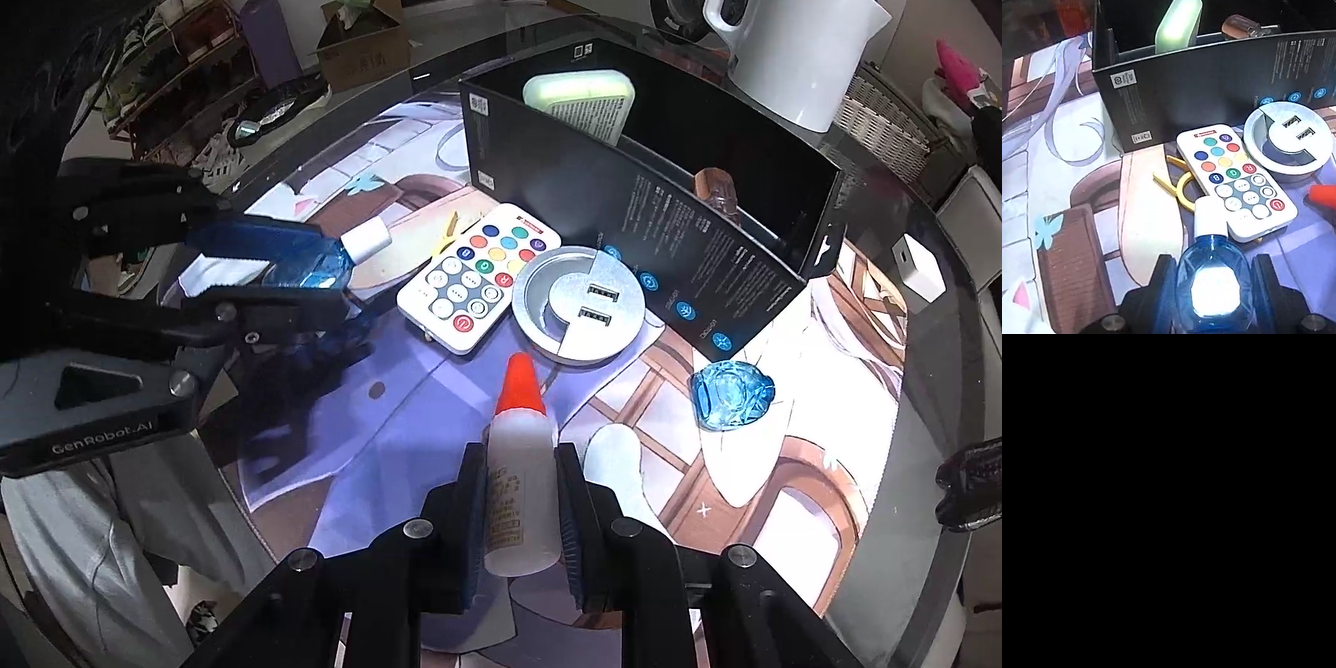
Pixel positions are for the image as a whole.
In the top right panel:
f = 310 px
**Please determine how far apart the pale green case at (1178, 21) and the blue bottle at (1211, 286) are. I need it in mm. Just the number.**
135

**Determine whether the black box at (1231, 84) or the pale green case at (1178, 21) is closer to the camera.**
pale green case

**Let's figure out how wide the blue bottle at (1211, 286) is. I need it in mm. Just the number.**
27

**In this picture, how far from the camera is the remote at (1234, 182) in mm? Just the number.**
176

